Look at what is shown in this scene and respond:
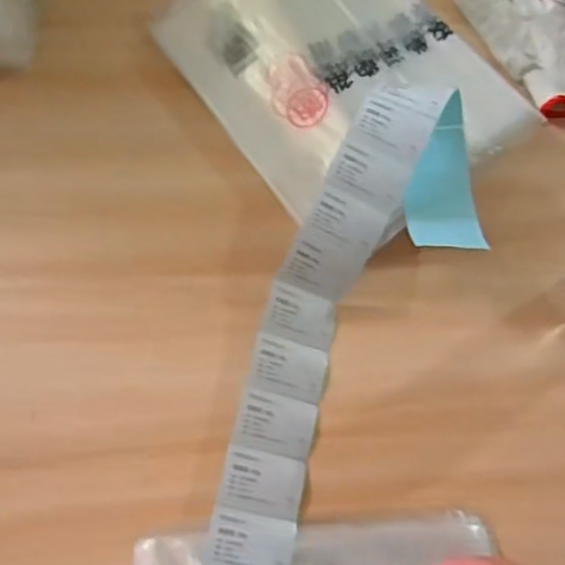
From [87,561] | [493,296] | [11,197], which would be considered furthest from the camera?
[11,197]

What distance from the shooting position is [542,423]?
1.674 ft

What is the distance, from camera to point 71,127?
623 mm

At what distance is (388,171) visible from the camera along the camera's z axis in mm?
517

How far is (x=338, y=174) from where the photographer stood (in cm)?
51.7

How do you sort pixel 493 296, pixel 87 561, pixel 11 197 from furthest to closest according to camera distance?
pixel 11 197
pixel 493 296
pixel 87 561

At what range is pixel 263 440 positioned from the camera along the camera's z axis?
1.623 ft

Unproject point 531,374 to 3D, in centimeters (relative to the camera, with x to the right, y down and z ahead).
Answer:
(19.8, 7.3, 52.5)

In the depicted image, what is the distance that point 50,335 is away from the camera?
569 millimetres

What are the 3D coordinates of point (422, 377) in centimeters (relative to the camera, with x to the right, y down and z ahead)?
(11.0, 7.4, 52.4)

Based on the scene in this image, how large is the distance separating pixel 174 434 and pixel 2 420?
13.5 centimetres

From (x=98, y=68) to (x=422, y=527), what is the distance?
1.602 feet

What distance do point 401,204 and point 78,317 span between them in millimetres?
281

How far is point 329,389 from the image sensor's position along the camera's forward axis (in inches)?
20.43

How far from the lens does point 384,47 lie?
603mm

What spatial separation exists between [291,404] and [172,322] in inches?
4.84

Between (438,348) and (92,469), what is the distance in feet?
0.917

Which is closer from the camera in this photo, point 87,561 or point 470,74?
point 87,561

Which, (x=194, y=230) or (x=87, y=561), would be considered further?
(x=194, y=230)

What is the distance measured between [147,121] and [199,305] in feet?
0.602

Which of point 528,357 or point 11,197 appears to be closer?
point 528,357

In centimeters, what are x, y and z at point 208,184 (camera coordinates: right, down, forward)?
(-6.4, -8.5, 58.9)

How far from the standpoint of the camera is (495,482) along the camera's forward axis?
49.5 centimetres
